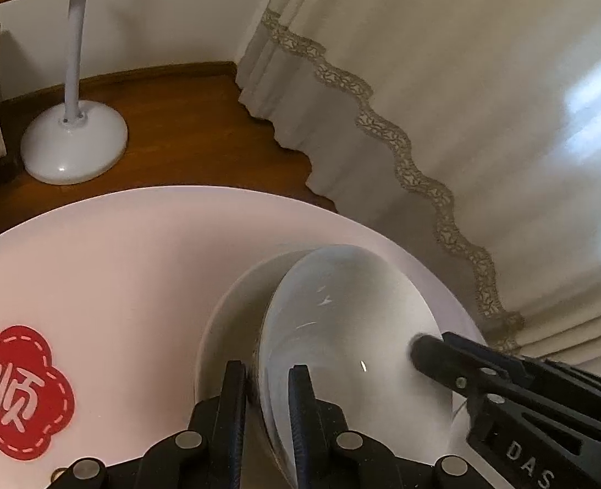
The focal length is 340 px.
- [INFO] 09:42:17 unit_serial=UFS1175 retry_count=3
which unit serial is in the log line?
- UFS1175
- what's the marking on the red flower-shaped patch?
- It has a white character on it and a dashed white line just inside its edge.
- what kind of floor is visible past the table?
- It's a brown wooden floor.
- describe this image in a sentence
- A black gripper is at a tilted white bowl on a round pale table, with a long pale curtain and a wooden floor behind.
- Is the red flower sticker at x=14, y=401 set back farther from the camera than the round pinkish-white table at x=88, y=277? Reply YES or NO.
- NO
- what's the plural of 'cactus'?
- Cacti or cactuses
